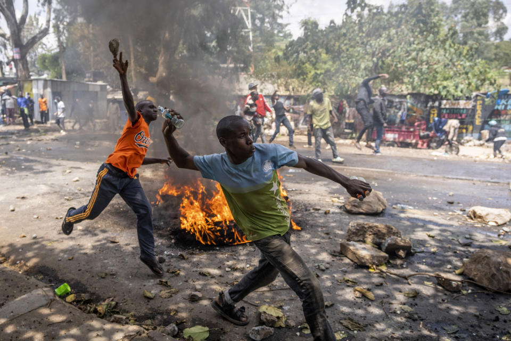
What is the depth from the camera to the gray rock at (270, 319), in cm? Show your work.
Edge pixels: (259, 318), (278, 325)
True span across the view: about 15.7 cm
Span in pixels = sqrt((278 - 259)^2 + (325 - 318)^2) = 20 px
Focal length: about 370 px
Distance from the camera = focal length * true span / span in pixels = 370 * 15.7 / 20 = 290.4 cm
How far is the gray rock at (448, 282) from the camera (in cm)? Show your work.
Edge pixels: (435, 277), (462, 286)
True span across the view: about 26.9 cm
Span in pixels = sqrt((462 - 435)^2 + (286 - 277)^2) = 28 px
Distance from the camera = focal length * true span / span in pixels = 370 * 26.9 / 28 = 355.5 cm
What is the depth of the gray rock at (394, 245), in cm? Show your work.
Edge pixels: (382, 242), (412, 250)
True span across the view: about 34.5 cm
Span in pixels = sqrt((412 - 382)^2 + (250 - 242)^2) = 31 px
Distance from the camera = focal length * true span / span in pixels = 370 * 34.5 / 31 = 411.8 cm
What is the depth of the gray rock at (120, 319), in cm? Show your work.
Edge pixels: (110, 318), (127, 320)
True span across the view: about 12.9 cm
Span in pixels = sqrt((127 - 110)^2 + (320 - 318)^2) = 17 px
Distance from the camera = focal length * true span / span in pixels = 370 * 12.9 / 17 = 280.8 cm
